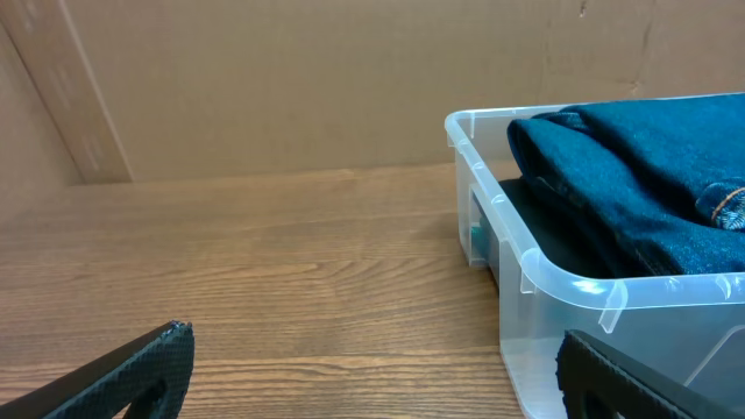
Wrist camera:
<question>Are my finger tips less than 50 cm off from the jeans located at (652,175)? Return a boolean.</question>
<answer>True</answer>
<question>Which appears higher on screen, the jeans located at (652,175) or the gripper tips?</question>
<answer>The jeans located at (652,175)</answer>
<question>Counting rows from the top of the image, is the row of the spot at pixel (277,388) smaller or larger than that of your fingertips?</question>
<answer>Larger</answer>
